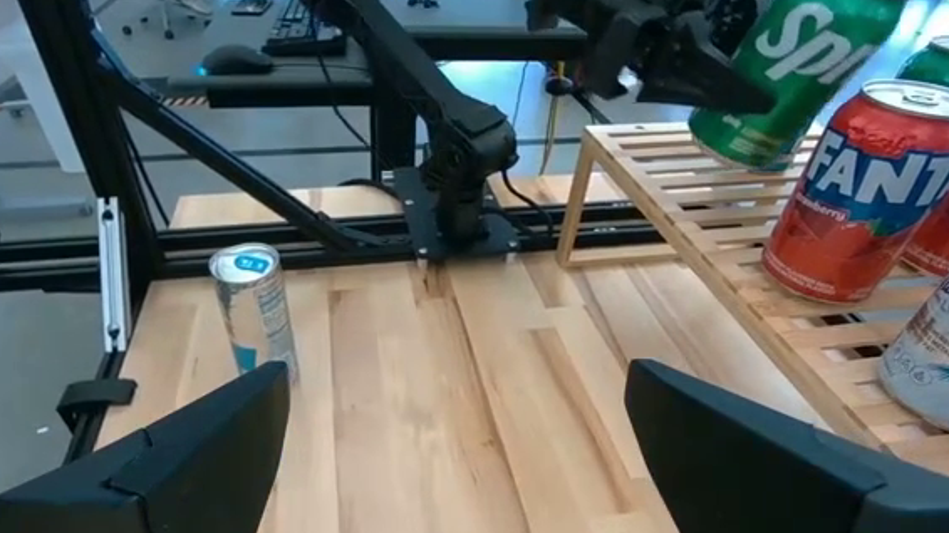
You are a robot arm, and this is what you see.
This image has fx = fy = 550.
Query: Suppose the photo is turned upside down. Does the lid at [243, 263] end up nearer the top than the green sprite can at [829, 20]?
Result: yes
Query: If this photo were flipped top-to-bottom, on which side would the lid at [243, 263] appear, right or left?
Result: left
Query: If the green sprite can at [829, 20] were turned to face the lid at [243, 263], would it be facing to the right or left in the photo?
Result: left
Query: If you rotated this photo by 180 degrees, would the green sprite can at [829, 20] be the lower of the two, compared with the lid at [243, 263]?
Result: yes
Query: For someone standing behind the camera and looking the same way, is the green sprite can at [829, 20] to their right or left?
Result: right
